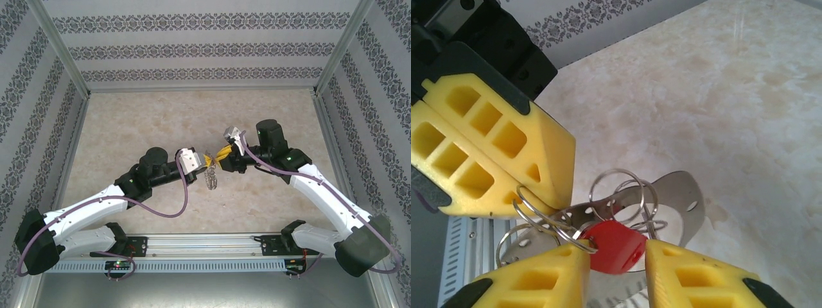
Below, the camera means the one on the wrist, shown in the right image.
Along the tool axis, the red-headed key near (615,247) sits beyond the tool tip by 0.9 cm.
